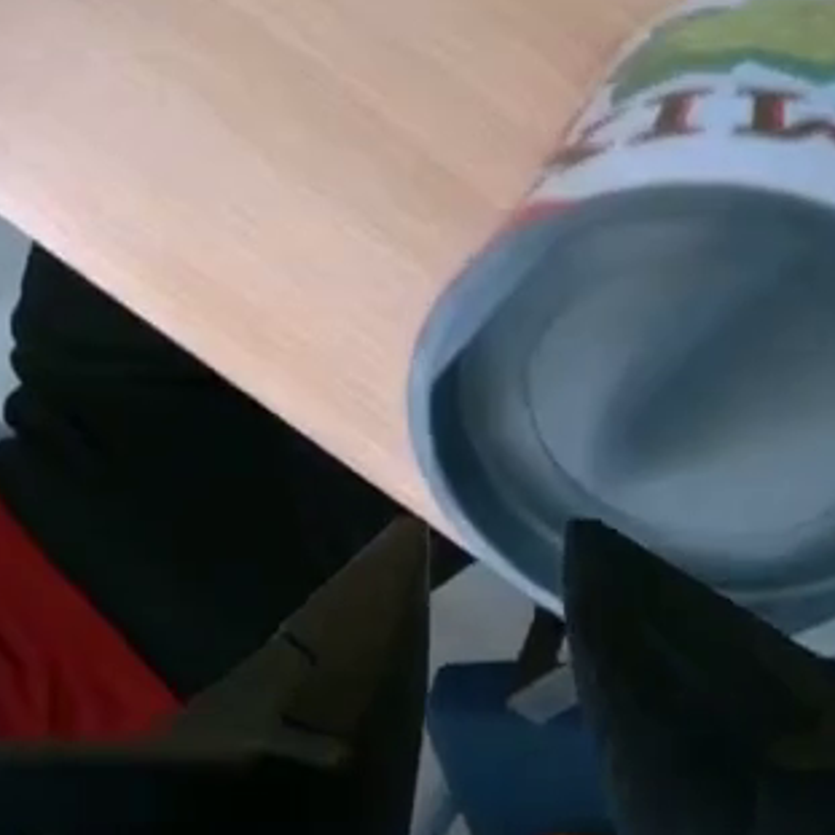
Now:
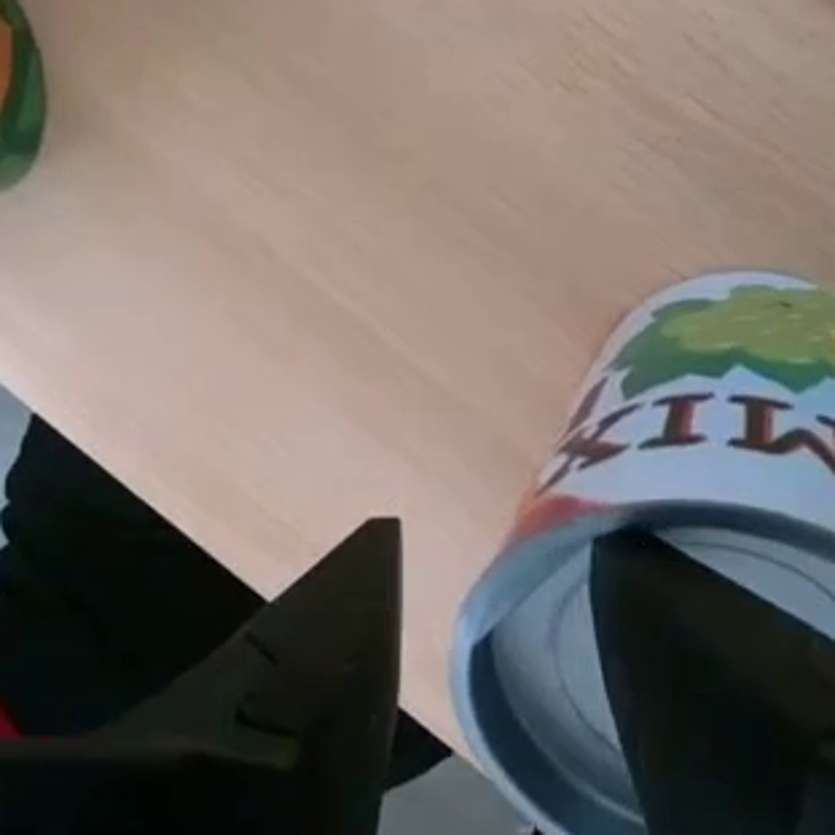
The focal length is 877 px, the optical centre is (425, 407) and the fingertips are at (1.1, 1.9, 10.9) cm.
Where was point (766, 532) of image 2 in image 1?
[772, 220]
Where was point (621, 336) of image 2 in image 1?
[617, 58]
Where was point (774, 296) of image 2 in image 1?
[796, 1]
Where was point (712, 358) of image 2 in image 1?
[719, 56]
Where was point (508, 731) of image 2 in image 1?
[474, 476]
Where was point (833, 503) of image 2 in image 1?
out of view
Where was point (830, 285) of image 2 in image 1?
out of view
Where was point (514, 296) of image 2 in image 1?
[496, 29]
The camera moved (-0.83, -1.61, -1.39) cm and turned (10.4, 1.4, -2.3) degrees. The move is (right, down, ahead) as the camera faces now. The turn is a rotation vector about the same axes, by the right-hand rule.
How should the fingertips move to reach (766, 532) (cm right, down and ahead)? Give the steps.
Match in image 1: (772, 220)
Lens distortion: small
Without the rotation = (772, 220) rotated by (-10.4, -1.4, 2.3) degrees = (745, 396)
Parallax in y = 396 - 532 = -136 px
Pixels from centre = 396 - 407 = -11 px
Depth = (focal length * move down - pixels from centre * move ahead) / parallax = (877 * (-1.61) - (-11) * (-1.39)) / (-136) = (-1411.97 - 15.29) / (-136) = -1427.26 / (-136) = 10.5 cm
Right of the camera = (x - centre x) * depth / focal length = (766 - 425) * 10.5 / 877 = 4.1 cm
Down from the camera = (y - centre y) * depth / focal length = (532 - 407) * 10.5 / 877 = 1.5 cm
Offset = (right, down, depth) - fingertips = (4.1, 1.5, 10.5) - (1.1, 1.9, 10.9) = (3.0, -0.4, -0.4) cm
Would the fingertips close on that exact spot? maybe
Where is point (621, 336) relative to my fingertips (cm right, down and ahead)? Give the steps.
Match in image 1: (617, 58)
Lens distortion: small
Without the rotation = (617, 58) rotated by (-10.4, -1.4, 2.3) degrees = (595, 240)
Parallax in y = 240 - 336 = -96 px
Pixels from centre = 240 - 407 = -167 px
Depth = (focal length * move down - pixels from centre * move ahead) / parallax = (877 * (-1.61) - (-167) * (-1.39)) / (-96) = (-1411.97 - 232.13) / (-96) = -1644.1 / (-96) = 17.1 cm
Right of the camera = (x - centre x) * depth / focal length = (621 - 425) * 17.1 / 877 = 3.8 cm
Down from the camera = (y - centre y) * depth / focal length = (336 - 407) * 17.1 / 877 = -1.4 cm
Offset = (right, down, depth) - fingertips = (3.8, -1.4, 17.1) - (1.1, 1.9, 10.9) = (2.7, -3.3, 6.2) cm
Would the fingertips close on that exact spot? no
